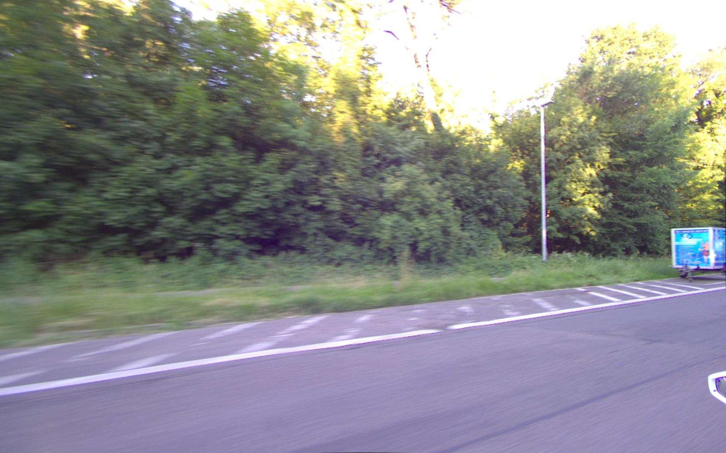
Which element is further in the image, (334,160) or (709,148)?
(709,148)

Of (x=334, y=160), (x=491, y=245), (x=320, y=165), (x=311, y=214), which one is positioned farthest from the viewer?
(x=491, y=245)

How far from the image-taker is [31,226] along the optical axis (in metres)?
9.77

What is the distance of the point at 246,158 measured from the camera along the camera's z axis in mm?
14851

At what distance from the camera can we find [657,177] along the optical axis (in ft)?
80.1

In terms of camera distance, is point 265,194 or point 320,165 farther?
point 320,165

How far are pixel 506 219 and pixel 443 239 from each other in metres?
6.92

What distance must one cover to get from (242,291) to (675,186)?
1389 inches

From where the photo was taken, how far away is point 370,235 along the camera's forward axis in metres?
15.4

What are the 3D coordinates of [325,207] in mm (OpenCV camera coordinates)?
(-1691, -870, 15523)

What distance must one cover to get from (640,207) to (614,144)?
473cm

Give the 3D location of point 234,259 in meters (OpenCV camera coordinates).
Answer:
(-4.41, 0.99, 12.49)

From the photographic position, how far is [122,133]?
37.8ft

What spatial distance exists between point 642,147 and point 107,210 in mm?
30212

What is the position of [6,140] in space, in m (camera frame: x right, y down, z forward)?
(-8.92, -2.13, 9.26)

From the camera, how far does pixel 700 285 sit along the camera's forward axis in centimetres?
1248

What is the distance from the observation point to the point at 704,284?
41.3ft

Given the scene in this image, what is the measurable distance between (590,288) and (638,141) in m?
21.3

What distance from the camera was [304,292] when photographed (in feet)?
29.7

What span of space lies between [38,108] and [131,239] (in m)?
4.25

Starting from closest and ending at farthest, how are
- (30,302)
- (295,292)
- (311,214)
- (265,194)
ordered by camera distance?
(30,302) < (295,292) < (265,194) < (311,214)

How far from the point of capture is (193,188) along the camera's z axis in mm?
11363

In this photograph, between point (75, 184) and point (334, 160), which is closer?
point (75, 184)
